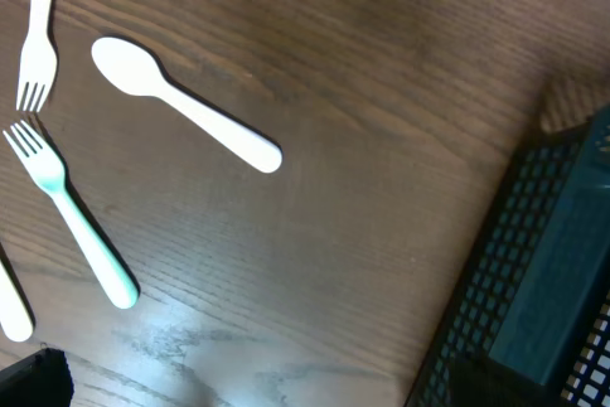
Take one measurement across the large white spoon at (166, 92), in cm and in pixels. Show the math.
True size ≈ 16.5 cm
Edge pixels: (93, 43), (278, 166)
Size in the image = √((278 - 93)² + (166 - 43)²) = 222 px
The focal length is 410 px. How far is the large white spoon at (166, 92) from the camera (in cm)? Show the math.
Distance from the camera = focal length × true size / size in the image = 410 × 16.5 / 222 = 30.5 cm
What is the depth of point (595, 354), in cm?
30.8
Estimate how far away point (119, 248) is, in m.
0.323
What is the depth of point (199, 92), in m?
0.311
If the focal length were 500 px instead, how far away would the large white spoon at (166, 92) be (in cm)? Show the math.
Distance from the camera = focal length × true size / size in the image = 500 × 16.5 / 222 = 37.2 cm
